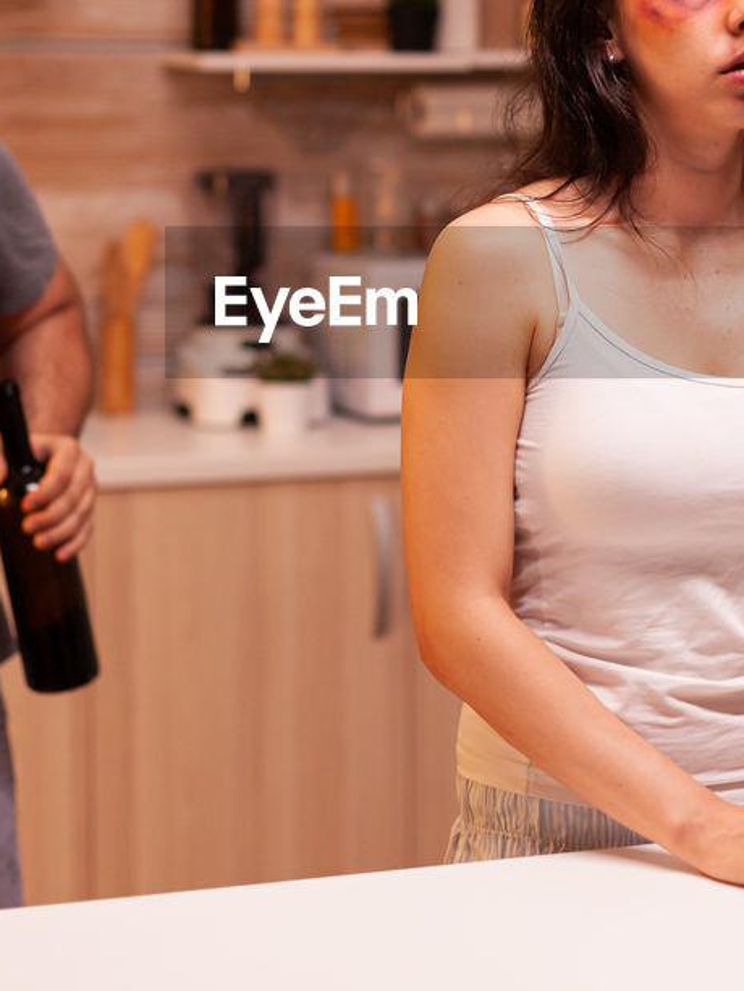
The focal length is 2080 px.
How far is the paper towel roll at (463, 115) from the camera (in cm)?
348.8
